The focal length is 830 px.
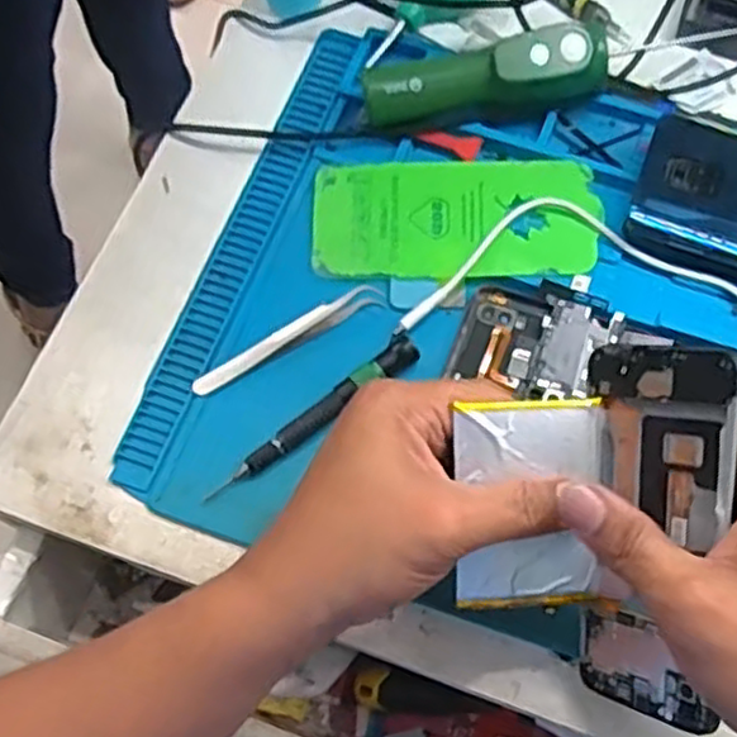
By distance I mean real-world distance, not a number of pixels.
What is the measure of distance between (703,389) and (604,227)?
0.197 metres

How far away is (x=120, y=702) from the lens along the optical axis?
317mm

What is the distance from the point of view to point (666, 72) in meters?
0.544

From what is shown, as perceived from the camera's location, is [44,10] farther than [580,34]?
Yes

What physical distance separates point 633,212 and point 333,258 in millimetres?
167

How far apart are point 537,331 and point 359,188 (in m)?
0.135

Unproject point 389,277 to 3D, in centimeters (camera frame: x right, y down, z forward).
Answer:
(1.5, -4.6, 48.7)

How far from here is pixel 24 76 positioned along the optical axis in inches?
42.61

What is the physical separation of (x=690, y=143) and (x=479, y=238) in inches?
4.95

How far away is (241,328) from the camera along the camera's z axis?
48.4cm

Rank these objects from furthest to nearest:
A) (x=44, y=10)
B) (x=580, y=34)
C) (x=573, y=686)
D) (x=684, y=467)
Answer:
(x=44, y=10) > (x=580, y=34) > (x=573, y=686) > (x=684, y=467)

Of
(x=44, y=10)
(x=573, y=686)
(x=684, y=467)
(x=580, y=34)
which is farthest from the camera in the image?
(x=44, y=10)

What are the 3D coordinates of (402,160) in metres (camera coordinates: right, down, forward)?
(0.023, -0.114, 0.522)

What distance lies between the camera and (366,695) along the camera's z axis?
457 mm

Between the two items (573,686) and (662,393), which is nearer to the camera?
(662,393)

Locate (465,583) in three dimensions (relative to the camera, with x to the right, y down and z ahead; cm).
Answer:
(4.2, 9.3, 34.7)

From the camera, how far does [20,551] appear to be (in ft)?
1.529

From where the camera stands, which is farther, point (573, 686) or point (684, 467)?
point (573, 686)

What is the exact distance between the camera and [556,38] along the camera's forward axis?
1.616ft

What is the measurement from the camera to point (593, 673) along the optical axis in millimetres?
352

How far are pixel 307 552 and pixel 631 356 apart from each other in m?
0.150

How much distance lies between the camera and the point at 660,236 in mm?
463

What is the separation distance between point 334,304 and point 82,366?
0.142 metres
